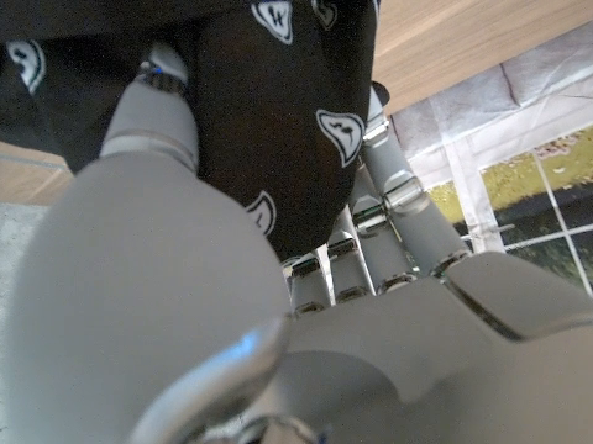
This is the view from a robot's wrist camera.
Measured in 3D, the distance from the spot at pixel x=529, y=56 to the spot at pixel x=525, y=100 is 65 mm.
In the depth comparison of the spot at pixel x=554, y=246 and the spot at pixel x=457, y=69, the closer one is the spot at pixel x=554, y=246.
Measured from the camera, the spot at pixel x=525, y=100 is 404 mm away.
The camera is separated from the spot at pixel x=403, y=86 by 448 mm.
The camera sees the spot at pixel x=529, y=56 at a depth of 407 mm.
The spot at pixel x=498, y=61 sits 422 mm from the camera.
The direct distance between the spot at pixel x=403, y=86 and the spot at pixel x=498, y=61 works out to 150 mm.
